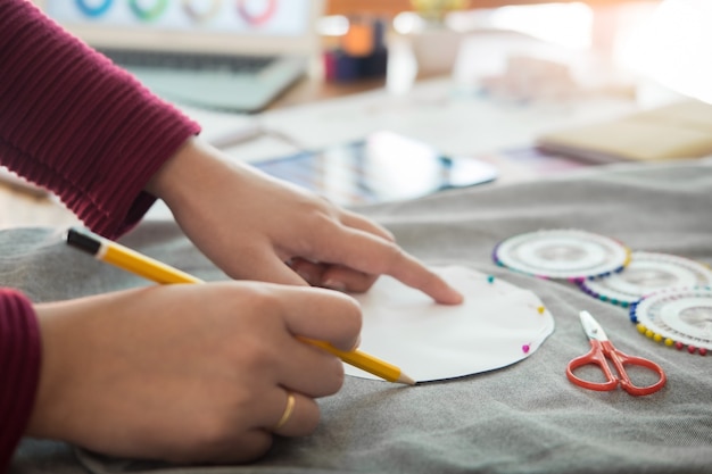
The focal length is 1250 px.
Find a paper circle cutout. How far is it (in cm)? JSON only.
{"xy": [452, 327], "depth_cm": 63.2}
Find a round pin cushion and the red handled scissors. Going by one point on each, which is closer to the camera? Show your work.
Round pin cushion: at (562, 255), depth ~ 71.4 cm
Red handled scissors: at (618, 362), depth ~ 58.8 cm
Comparison: 58.8 < 71.4
Answer: red handled scissors
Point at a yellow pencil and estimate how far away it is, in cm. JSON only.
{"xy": [176, 275], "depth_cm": 52.6}
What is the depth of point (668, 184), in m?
0.794
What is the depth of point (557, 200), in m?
0.787
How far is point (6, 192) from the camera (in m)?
0.834
